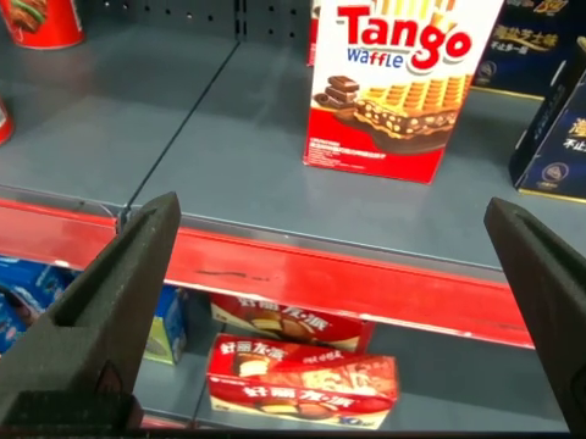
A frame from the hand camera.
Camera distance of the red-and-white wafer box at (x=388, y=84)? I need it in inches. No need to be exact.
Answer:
I'd say 10 inches.
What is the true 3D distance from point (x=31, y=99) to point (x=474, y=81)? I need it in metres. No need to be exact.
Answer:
Estimated: 0.43 metres.
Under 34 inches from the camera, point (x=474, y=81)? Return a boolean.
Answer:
True
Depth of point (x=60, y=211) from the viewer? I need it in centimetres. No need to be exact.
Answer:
27 centimetres, roughly.
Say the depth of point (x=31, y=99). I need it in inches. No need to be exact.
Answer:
Looks like 14 inches.
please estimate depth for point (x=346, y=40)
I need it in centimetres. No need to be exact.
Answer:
Close to 24 centimetres.
